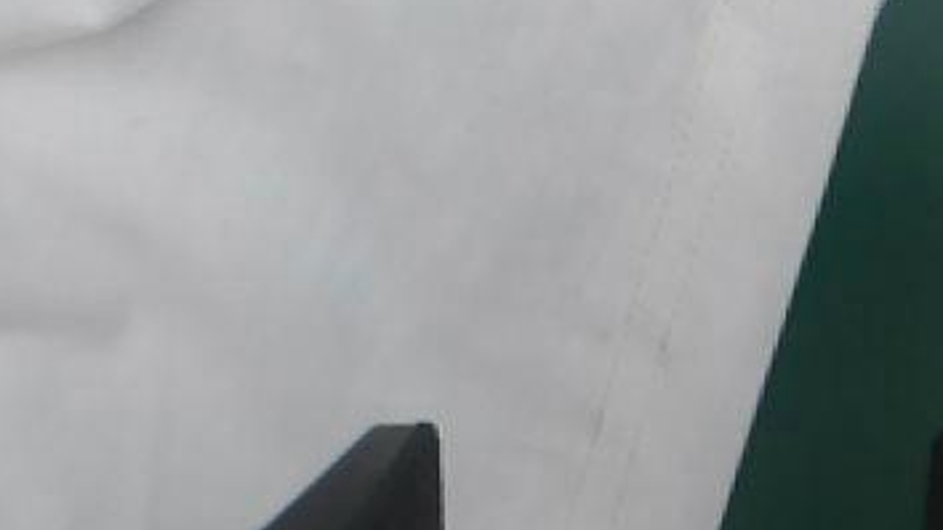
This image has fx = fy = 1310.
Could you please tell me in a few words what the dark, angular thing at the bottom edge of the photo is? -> Probably a gripper finger.
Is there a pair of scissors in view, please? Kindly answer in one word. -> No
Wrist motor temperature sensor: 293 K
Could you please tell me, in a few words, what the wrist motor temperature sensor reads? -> 293 K
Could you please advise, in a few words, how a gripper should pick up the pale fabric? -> Pinch an edge and lift gently.
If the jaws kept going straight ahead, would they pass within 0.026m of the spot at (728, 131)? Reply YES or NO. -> YES
